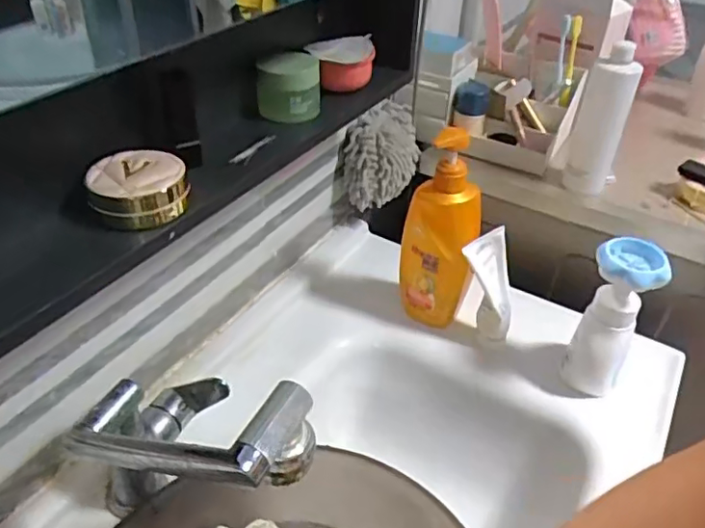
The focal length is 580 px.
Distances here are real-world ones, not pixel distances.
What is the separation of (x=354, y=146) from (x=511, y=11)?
690 millimetres

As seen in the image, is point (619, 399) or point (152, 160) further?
point (619, 399)

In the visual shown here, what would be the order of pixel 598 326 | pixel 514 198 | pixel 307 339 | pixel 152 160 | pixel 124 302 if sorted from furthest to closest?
pixel 514 198
pixel 307 339
pixel 598 326
pixel 124 302
pixel 152 160

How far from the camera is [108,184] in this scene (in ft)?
1.393

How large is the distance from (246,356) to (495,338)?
31.6 cm

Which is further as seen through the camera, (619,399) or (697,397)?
(697,397)

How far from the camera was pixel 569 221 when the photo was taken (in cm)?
82.7

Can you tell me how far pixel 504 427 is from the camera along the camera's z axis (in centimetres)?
71.6

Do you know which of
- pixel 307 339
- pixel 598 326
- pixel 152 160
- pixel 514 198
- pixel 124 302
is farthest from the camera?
pixel 514 198

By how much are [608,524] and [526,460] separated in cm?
38.5

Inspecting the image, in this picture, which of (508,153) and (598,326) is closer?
(598,326)

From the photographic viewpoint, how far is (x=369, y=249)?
913mm

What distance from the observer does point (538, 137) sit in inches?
33.59

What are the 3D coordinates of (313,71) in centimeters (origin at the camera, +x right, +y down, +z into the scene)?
(-3.8, -18.7, 56.9)

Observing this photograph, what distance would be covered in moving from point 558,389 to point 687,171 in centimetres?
36.1

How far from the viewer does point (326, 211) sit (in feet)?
2.845

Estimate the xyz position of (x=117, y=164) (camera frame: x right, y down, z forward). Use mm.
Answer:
(-181, -77, 448)

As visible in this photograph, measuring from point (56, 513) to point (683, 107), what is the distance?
1136 millimetres

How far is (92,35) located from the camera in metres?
2.541

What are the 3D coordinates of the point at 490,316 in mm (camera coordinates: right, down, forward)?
(175, 66, 738)

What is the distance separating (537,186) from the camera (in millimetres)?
857

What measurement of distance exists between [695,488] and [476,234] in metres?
0.415

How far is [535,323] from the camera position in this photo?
825 millimetres
